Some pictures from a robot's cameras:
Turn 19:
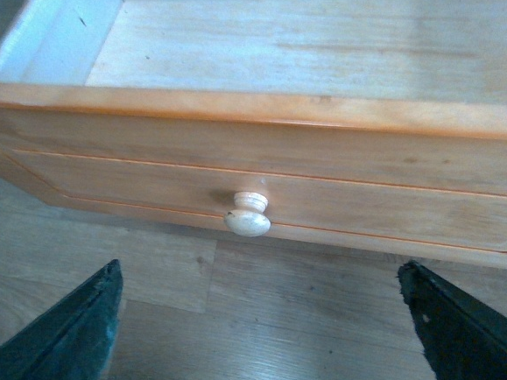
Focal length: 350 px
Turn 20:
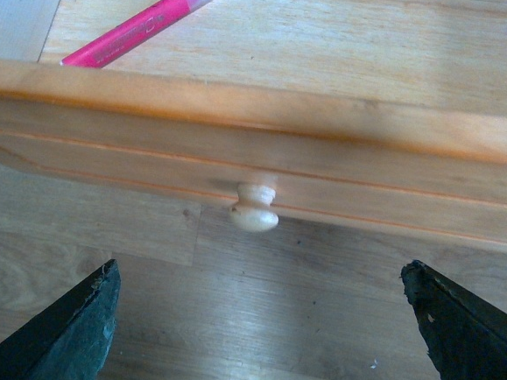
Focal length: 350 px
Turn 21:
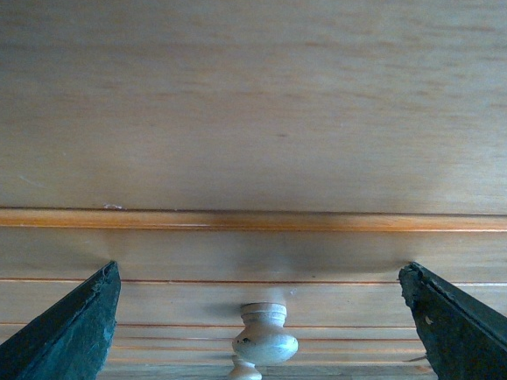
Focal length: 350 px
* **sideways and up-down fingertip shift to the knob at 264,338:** right by 0.6 centimetres / down by 4.1 centimetres
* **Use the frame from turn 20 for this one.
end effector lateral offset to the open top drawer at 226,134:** left by 0.8 centimetres
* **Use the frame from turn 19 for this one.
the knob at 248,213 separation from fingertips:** 7.6 centimetres
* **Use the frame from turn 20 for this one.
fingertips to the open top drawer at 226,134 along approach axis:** 3.0 centimetres
